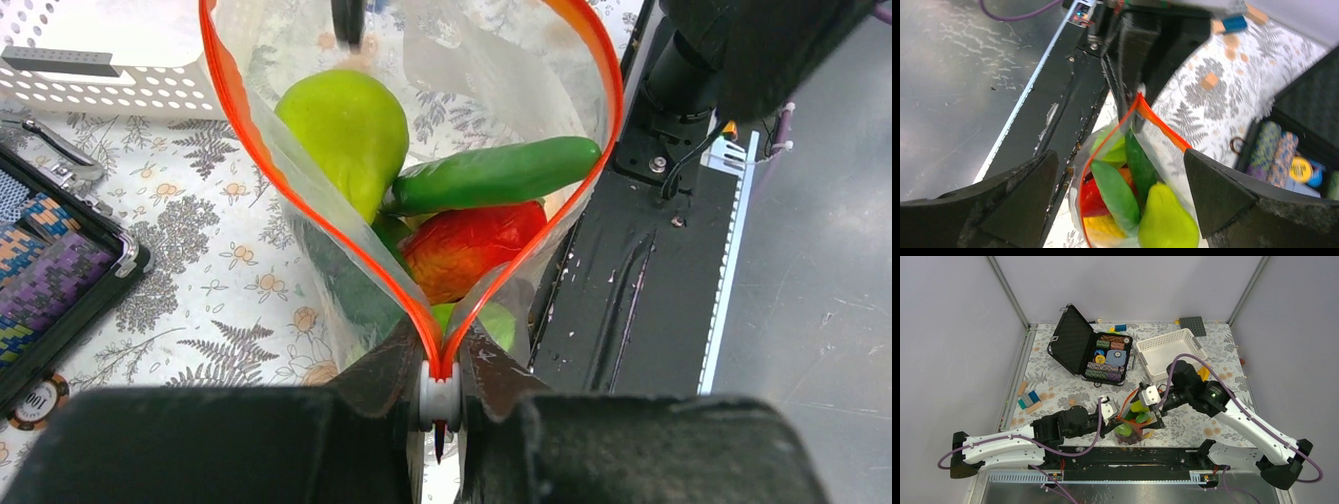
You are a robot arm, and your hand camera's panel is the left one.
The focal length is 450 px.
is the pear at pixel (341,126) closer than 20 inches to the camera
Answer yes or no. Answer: Yes.
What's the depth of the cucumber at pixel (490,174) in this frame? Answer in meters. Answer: 0.172 meters.
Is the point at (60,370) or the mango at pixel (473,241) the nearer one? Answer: The mango at pixel (473,241).
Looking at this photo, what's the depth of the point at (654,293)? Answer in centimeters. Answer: 35.4 centimeters.
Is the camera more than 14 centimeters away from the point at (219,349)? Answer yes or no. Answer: Yes.
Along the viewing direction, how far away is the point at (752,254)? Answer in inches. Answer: 14.5 inches.
